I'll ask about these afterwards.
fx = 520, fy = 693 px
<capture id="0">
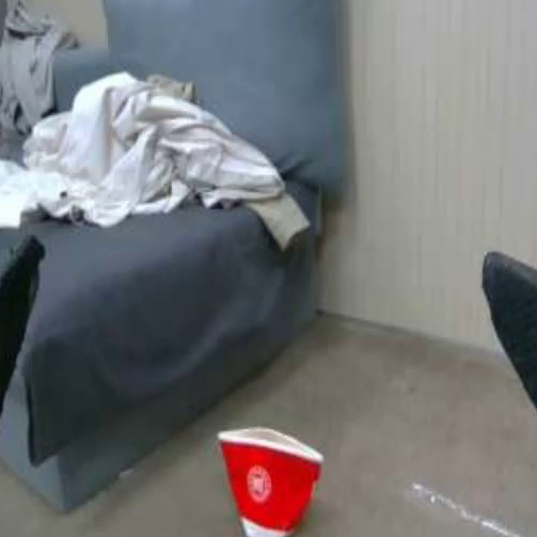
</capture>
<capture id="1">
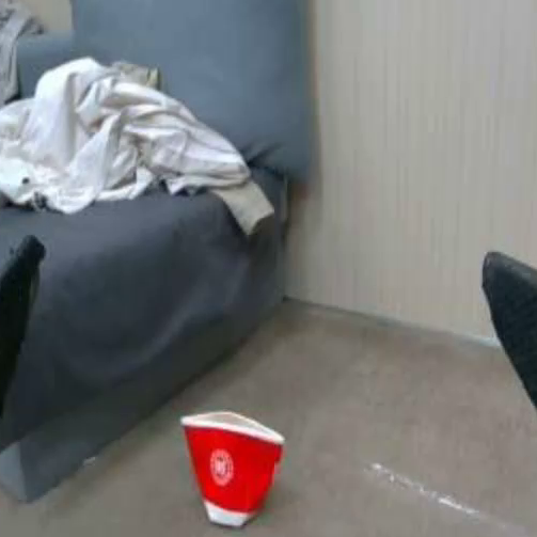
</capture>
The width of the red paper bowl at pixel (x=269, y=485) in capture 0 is 131 millimetres.
